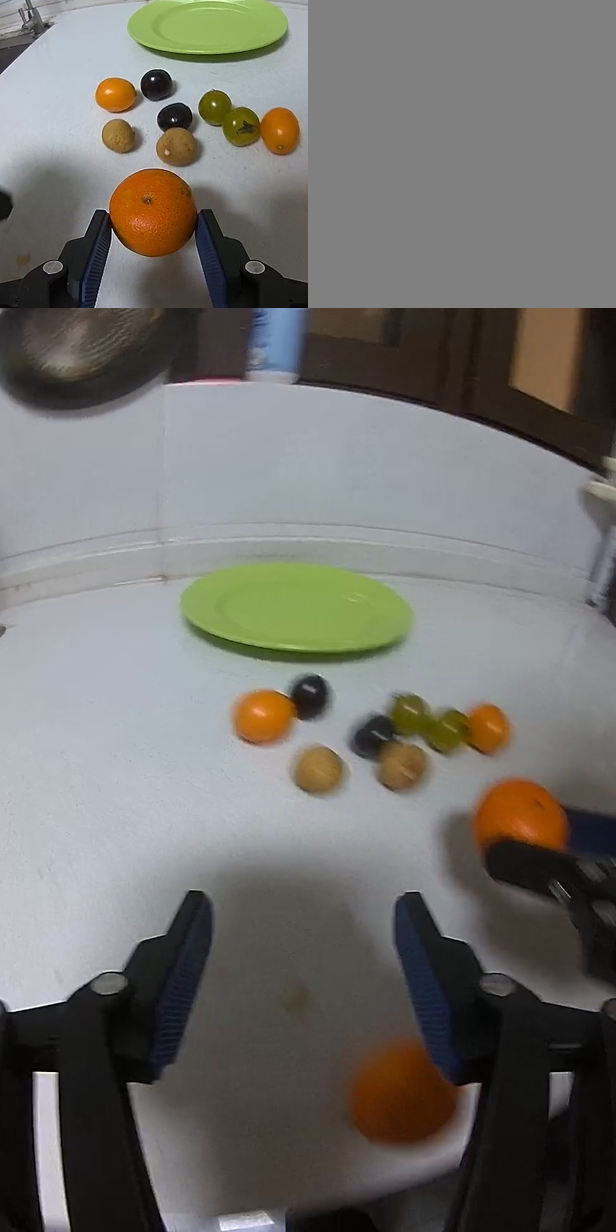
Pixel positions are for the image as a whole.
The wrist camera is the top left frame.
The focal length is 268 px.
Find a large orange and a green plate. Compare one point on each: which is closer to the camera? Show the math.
Large orange: pixel (152, 213), depth ≈ 10.4 cm
Green plate: pixel (208, 24), depth ≈ 33.9 cm
Compare the depths: 10.4 < 33.9
Closer: large orange
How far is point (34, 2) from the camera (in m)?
0.517
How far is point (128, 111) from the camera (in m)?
0.247
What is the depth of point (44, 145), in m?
0.236
